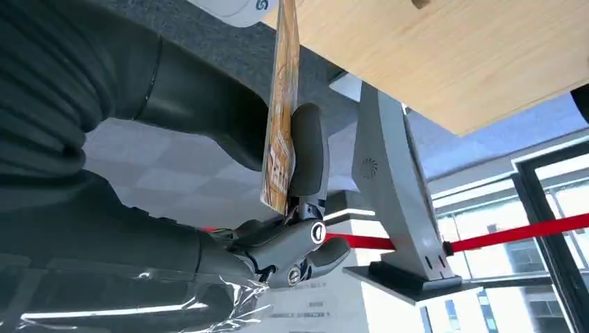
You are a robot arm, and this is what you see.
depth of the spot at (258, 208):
3432 millimeters
